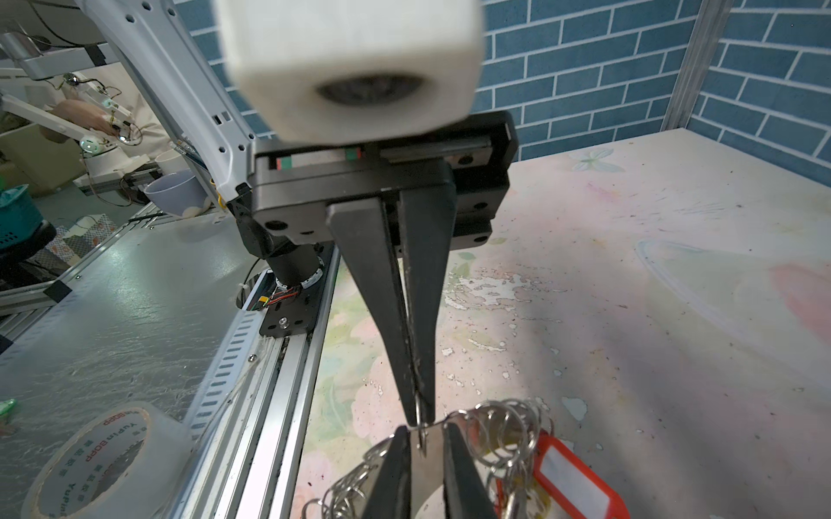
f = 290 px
**Question:** If the camera moved only as far as the tape roll at pixel (96, 480) is away, would it still fall short of the red tag at pixel (601, 503)?
**Answer:** no

**Question:** When passing the tape roll at pixel (96, 480) over to the red tag at pixel (601, 503), does the object travel rightward in the photo?
**Answer:** yes

**Question:** Suppose scene points in front of the lens get negative z values. Which object's z is the maximum of the two, the red tag at pixel (601, 503) or the tape roll at pixel (96, 480)?
**Answer:** the red tag

**Question:** After spinning the image half a turn, is the red tag at pixel (601, 503) on the left-hand side?
**Answer:** yes

